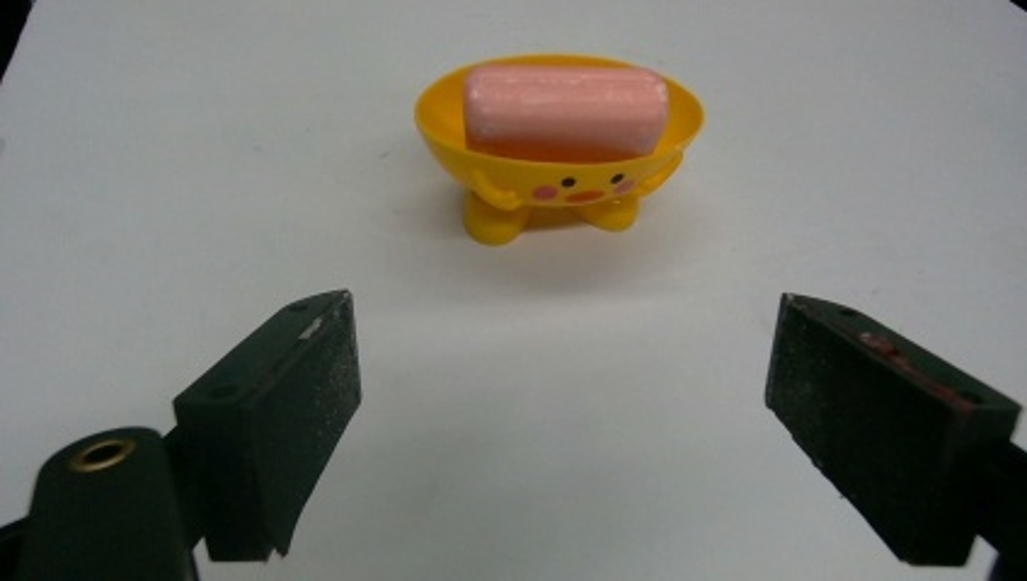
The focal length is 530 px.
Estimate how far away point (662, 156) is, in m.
0.212
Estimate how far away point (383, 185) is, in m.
0.260
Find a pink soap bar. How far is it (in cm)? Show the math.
Location: (546, 112)
Opposite edges: (466, 113), (667, 113)
Size in the image = 667 - 466 = 201 px
Real size ≈ 7.4 cm
Depth = focal length × real size / size in the image = 530 × 7.4 / 201 = 19.5 cm
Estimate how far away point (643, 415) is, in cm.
20.6
